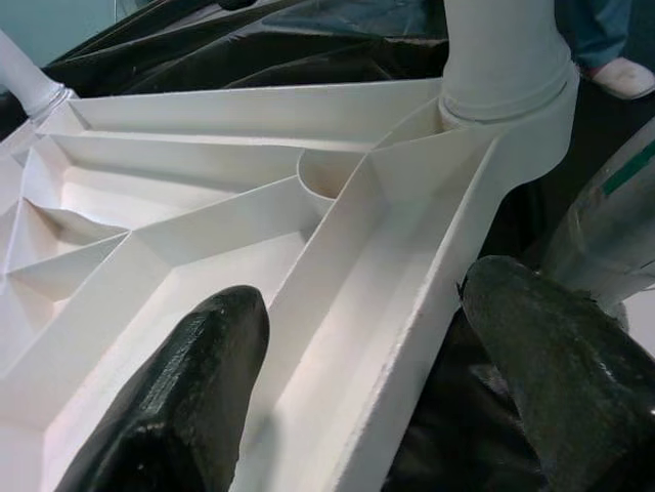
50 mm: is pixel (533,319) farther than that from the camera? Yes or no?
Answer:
yes
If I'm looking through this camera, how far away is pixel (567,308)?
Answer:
7.1 cm
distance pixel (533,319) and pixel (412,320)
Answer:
3.1 cm
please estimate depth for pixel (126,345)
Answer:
17.2 cm
